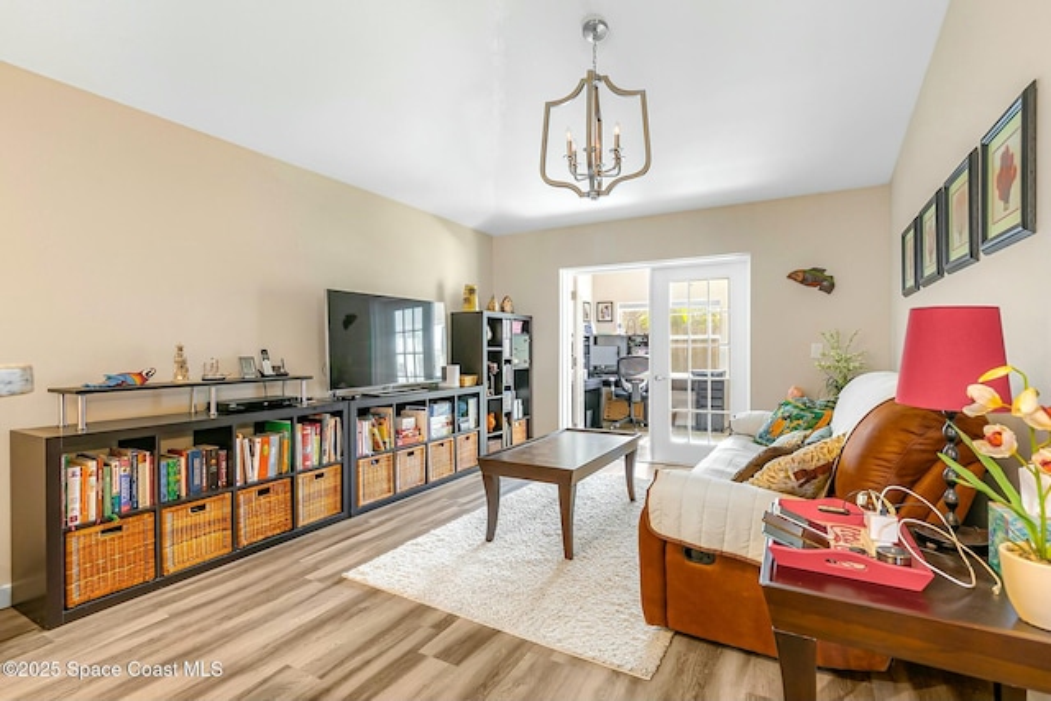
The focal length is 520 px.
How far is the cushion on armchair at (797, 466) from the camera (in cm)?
203.1
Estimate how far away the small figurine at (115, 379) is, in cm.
261.5
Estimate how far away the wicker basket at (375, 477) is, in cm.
377.0
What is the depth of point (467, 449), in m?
4.715
